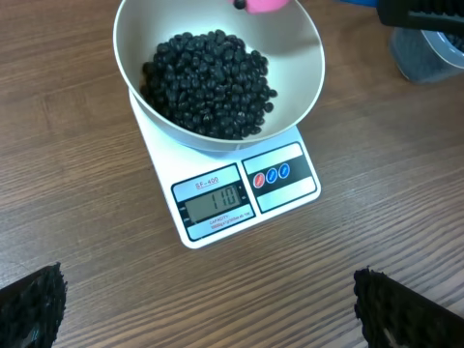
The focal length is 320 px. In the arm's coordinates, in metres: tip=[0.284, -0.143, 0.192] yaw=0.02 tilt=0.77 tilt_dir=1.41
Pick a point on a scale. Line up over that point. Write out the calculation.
Scale: at (288, 188)
Going straight down, the gripper lands at: (178, 276)
Offset right in the image ≈ 0.105 m
Offset up in the image ≈ 0.084 m
Image right, in the arm's axes = (cos(yaw), sin(yaw)) = (cos(0.02), sin(0.02)) = (1.000, 0.020)
Image up, in the arm's axes = (-sin(yaw), cos(yaw)) = (-0.020, 1.000)
Move = offset right × image right + offset up × image up = 0.105 × (1.000, 0.020) + 0.084 × (-0.020, 1.000) = (0.103, 0.086) m
Target = tip + move = (0.284, -0.143) + (0.103, 0.086) = (0.387, -0.057) m
Distance to move = √(0.103² + 0.086²) = 0.134 m
Lined up before the move (within 0.02 m)? 0.134 ≥ 0.02, so no
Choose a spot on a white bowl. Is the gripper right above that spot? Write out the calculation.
White bowl: at (300, 67)
Going straight down, the gripper lands at: (178, 276)
Offset right in the image ≈ 0.098 m
Offset up in the image ≈ 0.182 m
Image right, in the arm's axes = (cos(yaw), sin(yaw)) = (cos(0.02), sin(0.02)) = (1.000, 0.020)
Image up, in the arm's axes = (-sin(yaw), cos(yaw)) = (-0.020, 1.000)
Move = offset right × image right + offset up × image up = 0.098 × (1.000, 0.020) + 0.182 × (-0.020, 1.000) = (0.094, 0.184) m
Target = tip + move = (0.284, -0.143) + (0.094, 0.184) = (0.378, 0.041) m
Distance to move = √(0.094² + 0.184²) = 0.207 m
Lined up (within 0.02 m)? 0.207 ≥ 0.02, so no
